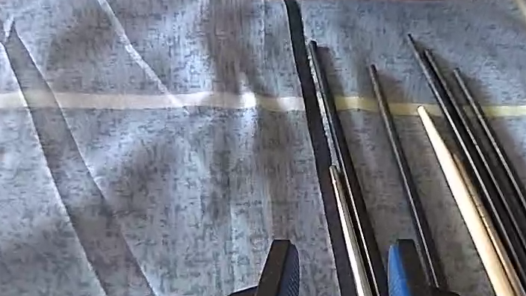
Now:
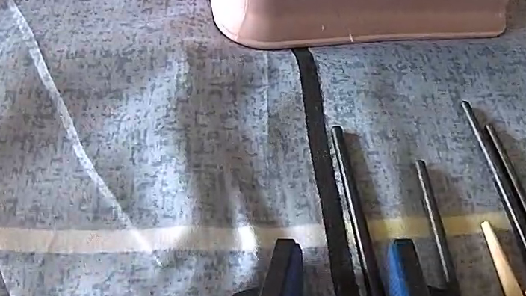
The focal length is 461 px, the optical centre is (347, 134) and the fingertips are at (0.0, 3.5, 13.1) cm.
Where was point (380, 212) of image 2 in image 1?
[343, 92]
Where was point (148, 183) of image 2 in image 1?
[180, 67]
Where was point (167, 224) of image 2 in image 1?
[194, 91]
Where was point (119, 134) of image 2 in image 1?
[159, 39]
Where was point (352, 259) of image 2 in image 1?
[323, 123]
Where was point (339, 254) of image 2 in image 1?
[314, 117]
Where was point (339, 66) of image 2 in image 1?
[315, 7]
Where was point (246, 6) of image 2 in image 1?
out of view
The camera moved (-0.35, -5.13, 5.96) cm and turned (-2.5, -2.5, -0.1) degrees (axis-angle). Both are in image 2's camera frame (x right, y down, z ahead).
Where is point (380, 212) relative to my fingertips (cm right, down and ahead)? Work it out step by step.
Same point in image 1: (343, 92)
Lens distortion: small
Without the rotation = (343, 92) rotated by (2.5, 2.5, 0.1) degrees = (363, 72)
Disparity in y = 72 - 212 = -140 px
Pixels from centre = 72 - 134 = -62 px
Depth = (focal length * move down - pixels from centre * move ahead) / disparity = (461 * (-5.13) - (-62) * 5.96) / (-140) = (-2364.93 - (-369.52)) / (-140) = -1995.41 / (-140) = 14.3 cm
Right of the camera = (x - centre x) * depth / focal length = (380 - 347) * 14.3 / 461 = 1.0 cm
Down from the camera = (y - centre y) * depth / focal length = (212 - 134) * 14.3 / 461 = 2.4 cm
From the fingertips = (right, down, depth) - fingertips = (1.0, 2.4, 14.3) - (0.0, 3.5, 13.1) = (1.0, -1.1, 1.2) cm
Would closing now pinch that exact spot? maybe
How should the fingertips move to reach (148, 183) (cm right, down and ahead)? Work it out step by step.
Same point in image 1: (180, 67)
Lens distortion: noticeable, but triangulation still works here
Without the rotation = (180, 67) rotated by (2.5, 2.5, 0.1) degrees = (201, 47)
Disparity in y = 47 - 183 = -136 px
Pixels from centre = 47 - 134 = -87 px
Depth = (focal length * move down - pixels from centre * move ahead) / disparity = (461 * (-5.13) - (-87) * 5.96) / (-136) = (-2364.93 - (-518.52)) / (-136) = -1846.41 / (-136) = 13.6 cm
Right of the camera: about -6.3 cm
Down from the camera: about 1.5 cm
From the fingertips = (right, down, depth) - fingertips = (-6.3, 1.5, 13.6) - (0.0, 3.5, 13.1) = (-6.3, -2.0, 0.5) cm
Would closing now pinch that exact spot? no
